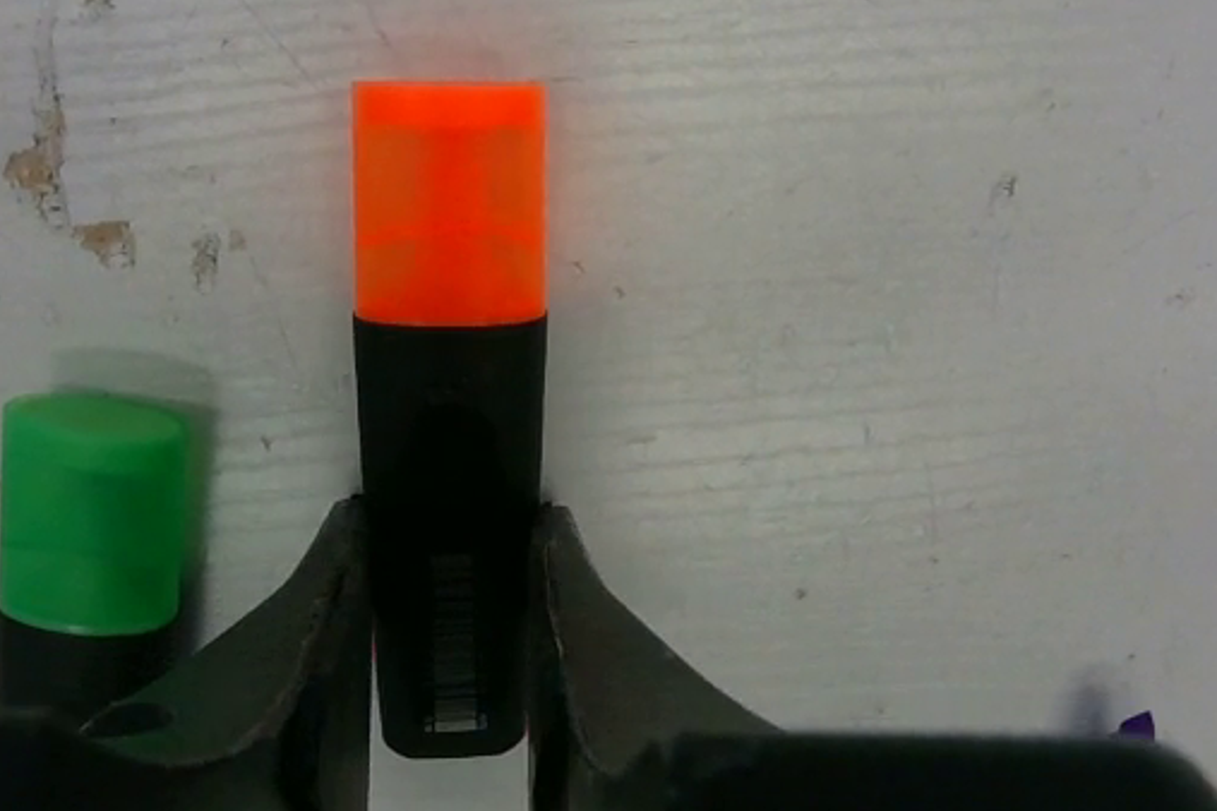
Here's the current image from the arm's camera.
1. How wide should I open the fingers to get around the orange cap at <450, 152>? I need it in centimeters. Number only.
2.5
2. Estimate how far from the lens the mint cap at <92, 464> is. I need it in centimeters. Number only.
13.2
